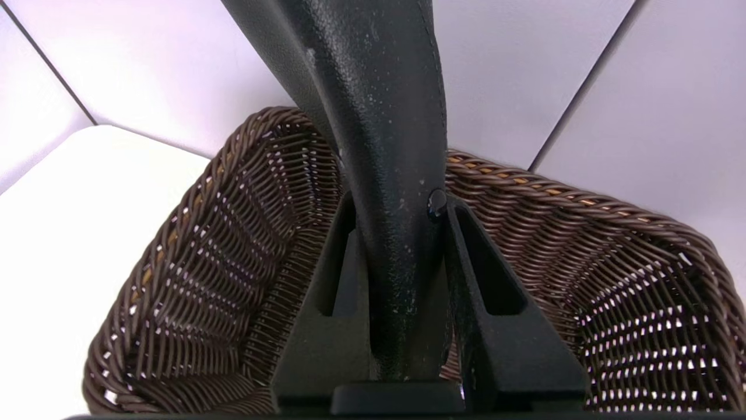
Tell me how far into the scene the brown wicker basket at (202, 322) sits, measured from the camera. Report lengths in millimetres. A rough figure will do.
225 millimetres.
